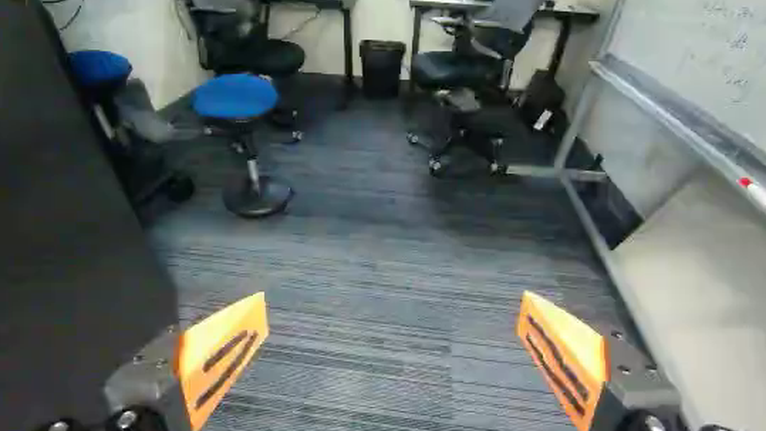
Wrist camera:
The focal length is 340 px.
Of the waste bin @ (x=380, y=54) and the whiteboard @ (x=724, y=12), nearest the camera position is the whiteboard.
The waste bin @ (x=380, y=54) has a width of 0.31 m.
The blue stool @ (x=232, y=103) is at a depth of 1.31 m.
